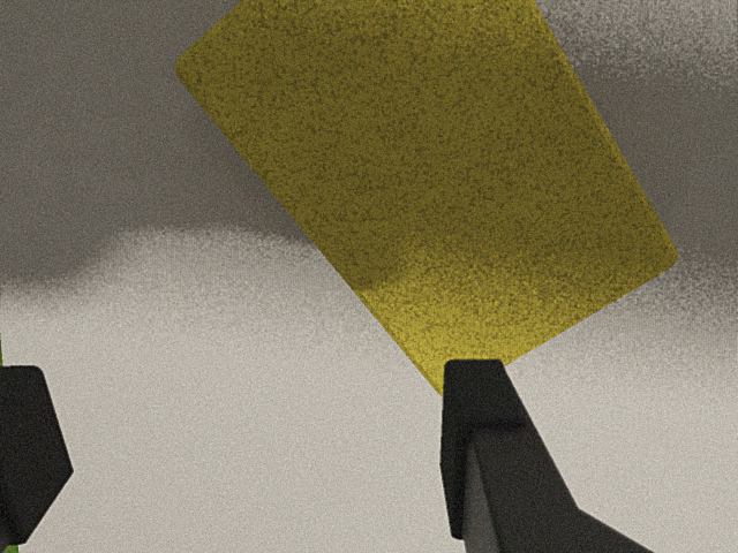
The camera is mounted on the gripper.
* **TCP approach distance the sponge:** 2.3 in
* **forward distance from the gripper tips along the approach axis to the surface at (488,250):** 2.3 in
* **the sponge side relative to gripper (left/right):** right
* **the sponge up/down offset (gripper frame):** up: 1.1 in
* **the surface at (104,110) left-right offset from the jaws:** left: 2.1 in
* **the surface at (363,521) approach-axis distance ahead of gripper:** 3.1 in
